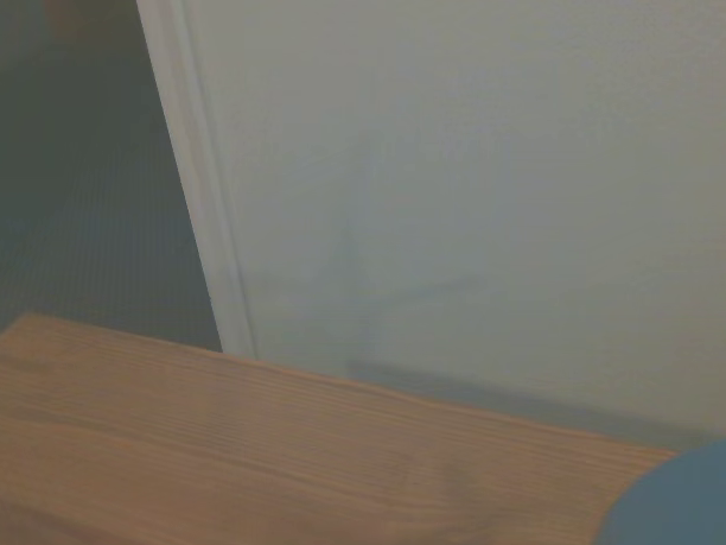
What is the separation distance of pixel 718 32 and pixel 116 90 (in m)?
2.79

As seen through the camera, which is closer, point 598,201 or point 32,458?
point 32,458

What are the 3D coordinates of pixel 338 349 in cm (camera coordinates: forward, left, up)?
(87.7, 2.9, -9.3)

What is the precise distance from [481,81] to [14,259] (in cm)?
173.6

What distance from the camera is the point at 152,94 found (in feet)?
9.53

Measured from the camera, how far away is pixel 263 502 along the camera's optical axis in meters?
0.37

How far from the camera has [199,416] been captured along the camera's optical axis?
0.43 meters

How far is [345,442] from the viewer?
40.2 centimetres

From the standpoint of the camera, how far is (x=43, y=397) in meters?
0.45

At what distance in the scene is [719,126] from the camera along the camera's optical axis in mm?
582

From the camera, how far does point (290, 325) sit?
0.88m

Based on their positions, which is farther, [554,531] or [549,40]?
[549,40]

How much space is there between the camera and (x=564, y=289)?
2.359 feet

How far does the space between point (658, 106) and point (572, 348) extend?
273 mm

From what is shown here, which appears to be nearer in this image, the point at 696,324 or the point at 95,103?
the point at 696,324

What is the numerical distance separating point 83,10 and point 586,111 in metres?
2.98

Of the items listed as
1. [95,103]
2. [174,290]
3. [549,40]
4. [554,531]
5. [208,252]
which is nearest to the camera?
[554,531]

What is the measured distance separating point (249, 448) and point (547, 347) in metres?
0.45

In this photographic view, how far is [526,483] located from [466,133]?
1.204ft

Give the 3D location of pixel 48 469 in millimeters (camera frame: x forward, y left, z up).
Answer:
(401, 173, -108)

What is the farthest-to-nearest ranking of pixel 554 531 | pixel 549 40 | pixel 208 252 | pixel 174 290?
1. pixel 174 290
2. pixel 208 252
3. pixel 549 40
4. pixel 554 531

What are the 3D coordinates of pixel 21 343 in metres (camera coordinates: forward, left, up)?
(0.492, 0.229, -0.048)

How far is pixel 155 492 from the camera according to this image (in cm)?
38.4
